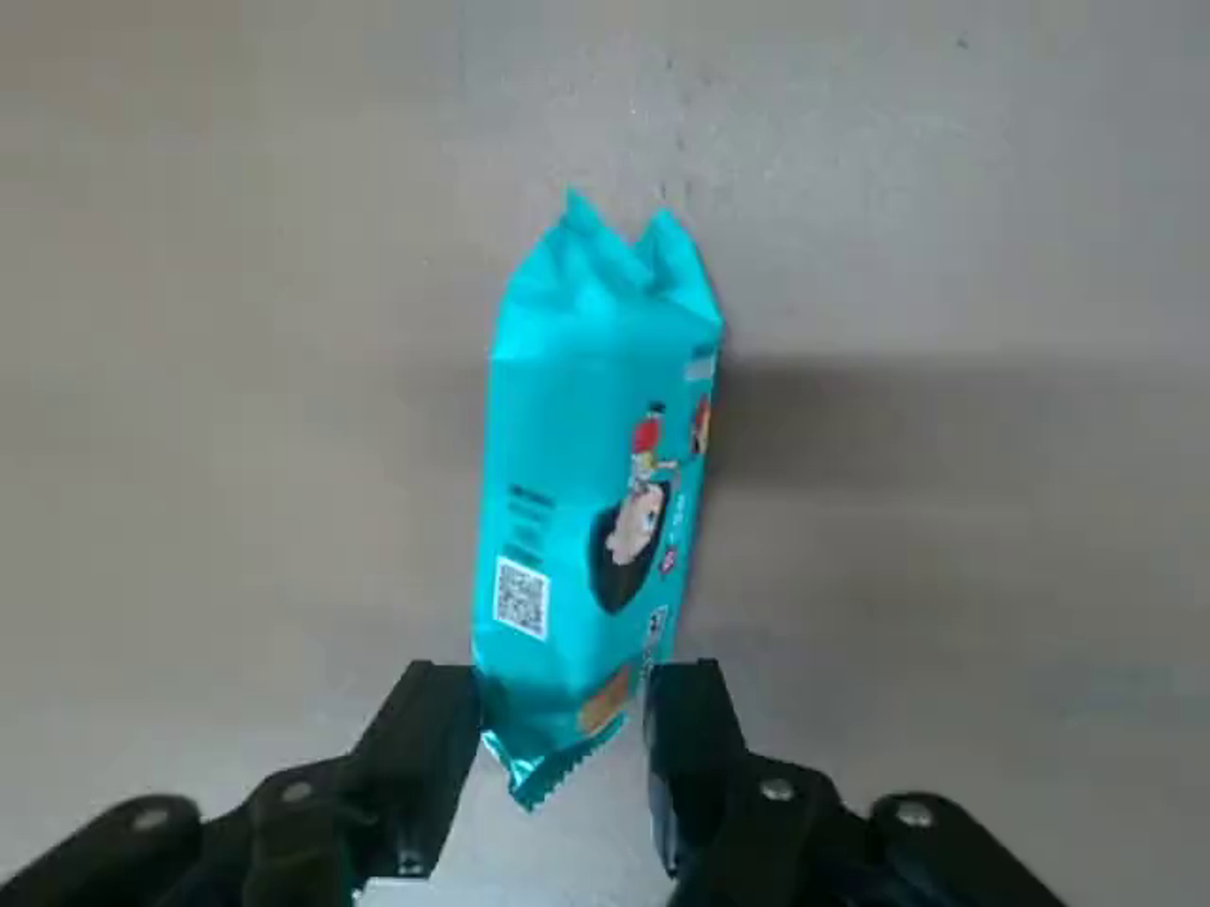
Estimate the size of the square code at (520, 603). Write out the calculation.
Physical size ≈ 1.4 cm
Edges: (518, 629), (525, 565)
Apparent size = √((525 - 518)² + (629 - 565)²) = 64 px
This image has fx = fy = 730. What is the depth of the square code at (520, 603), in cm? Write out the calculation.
Depth = focal length · physical size / apparent size = 730 · 1.4 / 64 = 16.0 cm
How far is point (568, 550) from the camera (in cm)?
14.5
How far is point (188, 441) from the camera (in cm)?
21.4
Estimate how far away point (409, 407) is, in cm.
19.8
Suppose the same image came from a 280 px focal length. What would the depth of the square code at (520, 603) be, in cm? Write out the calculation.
Depth = focal length · physical size / apparent size = 280 · 1.4 / 64 = 6.1 cm
